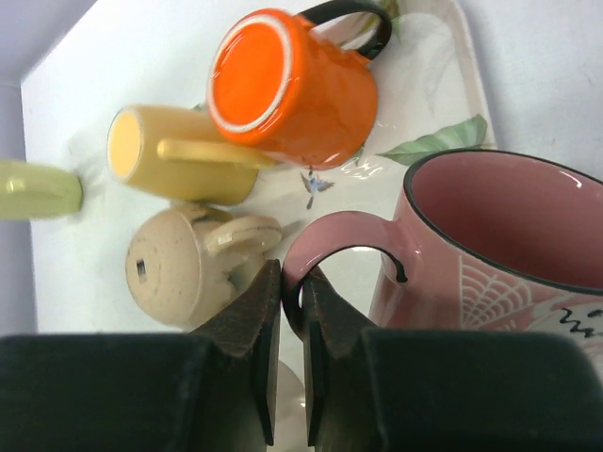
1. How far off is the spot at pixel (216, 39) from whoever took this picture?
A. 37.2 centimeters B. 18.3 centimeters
A. 37.2 centimeters
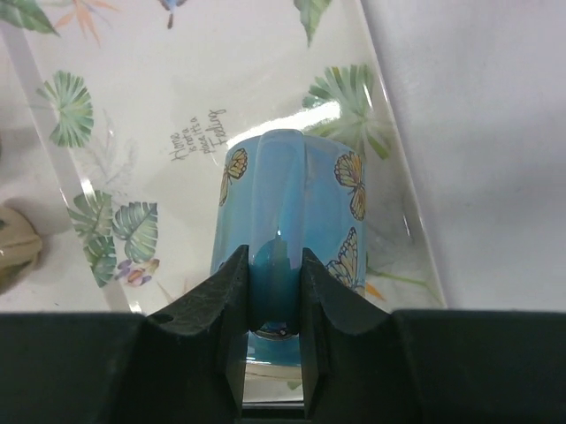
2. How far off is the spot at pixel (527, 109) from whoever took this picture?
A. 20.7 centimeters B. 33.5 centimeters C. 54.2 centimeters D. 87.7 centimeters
A. 20.7 centimeters
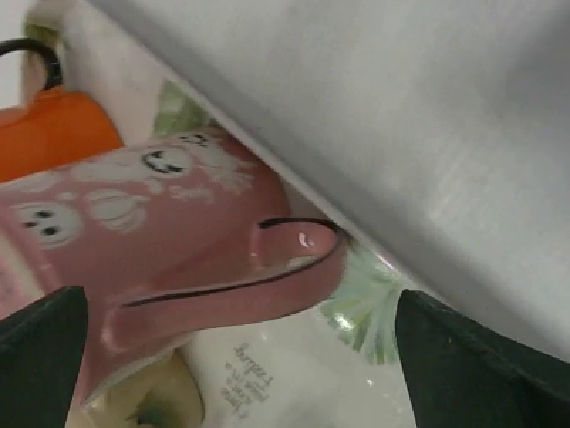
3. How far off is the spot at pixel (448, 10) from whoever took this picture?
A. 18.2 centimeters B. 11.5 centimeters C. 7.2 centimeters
A. 18.2 centimeters
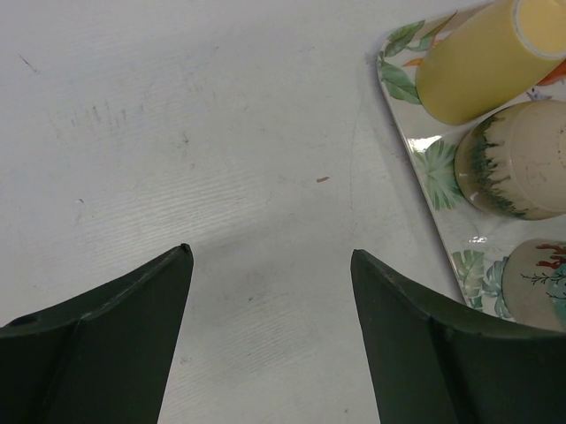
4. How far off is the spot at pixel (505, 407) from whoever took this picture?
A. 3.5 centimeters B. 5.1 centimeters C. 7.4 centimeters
B. 5.1 centimeters
